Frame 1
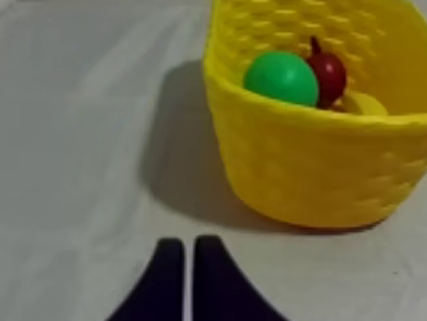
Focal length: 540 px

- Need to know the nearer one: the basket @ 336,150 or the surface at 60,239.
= basket @ 336,150
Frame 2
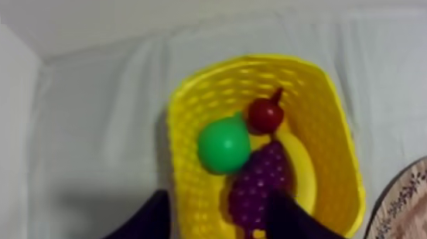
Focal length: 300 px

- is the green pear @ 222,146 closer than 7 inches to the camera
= no
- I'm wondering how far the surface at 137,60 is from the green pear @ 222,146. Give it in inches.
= 9.7
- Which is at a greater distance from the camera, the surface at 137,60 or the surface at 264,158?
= surface at 137,60
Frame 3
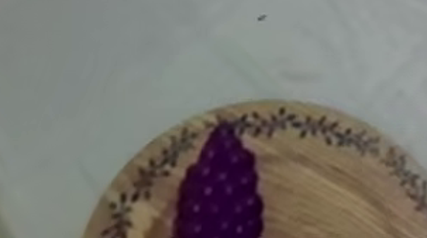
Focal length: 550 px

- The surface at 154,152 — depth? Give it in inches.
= 19.0
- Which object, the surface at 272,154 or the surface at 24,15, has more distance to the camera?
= surface at 24,15
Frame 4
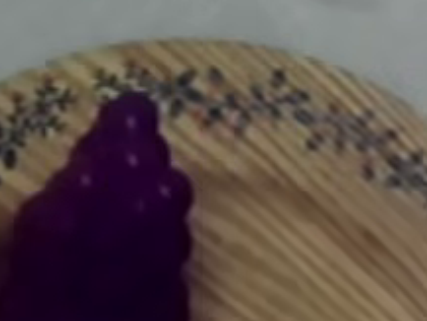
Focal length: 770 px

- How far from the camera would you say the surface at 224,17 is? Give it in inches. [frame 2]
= 20.1
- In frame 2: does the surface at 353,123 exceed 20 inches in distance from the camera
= no
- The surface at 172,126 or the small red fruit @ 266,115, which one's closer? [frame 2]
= surface at 172,126
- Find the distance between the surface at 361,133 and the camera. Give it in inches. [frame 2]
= 15.9
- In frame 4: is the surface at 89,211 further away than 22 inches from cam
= no
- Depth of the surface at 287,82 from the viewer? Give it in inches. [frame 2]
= 15.0
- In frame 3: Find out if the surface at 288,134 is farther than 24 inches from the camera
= no
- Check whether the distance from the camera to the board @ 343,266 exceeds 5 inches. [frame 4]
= yes
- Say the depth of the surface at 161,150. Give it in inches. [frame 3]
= 19.0
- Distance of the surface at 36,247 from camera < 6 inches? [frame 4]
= no
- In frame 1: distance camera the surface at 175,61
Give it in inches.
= 22.4
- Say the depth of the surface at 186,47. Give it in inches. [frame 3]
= 21.5
